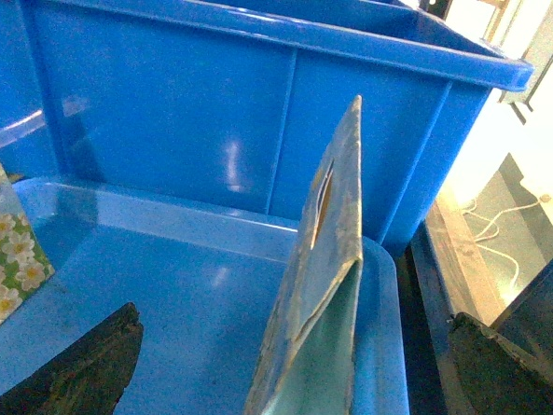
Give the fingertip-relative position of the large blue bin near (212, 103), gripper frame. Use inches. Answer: 1.9 in left; 0.6 in up; 7.7 in forward.
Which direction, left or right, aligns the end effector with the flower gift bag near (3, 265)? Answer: Left.
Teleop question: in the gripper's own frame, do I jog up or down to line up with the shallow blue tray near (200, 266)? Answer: Down.
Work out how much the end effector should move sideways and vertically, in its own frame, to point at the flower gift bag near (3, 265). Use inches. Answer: 7.1 in left; 2.7 in down.
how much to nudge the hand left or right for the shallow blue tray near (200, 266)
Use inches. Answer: 2.5 in left.
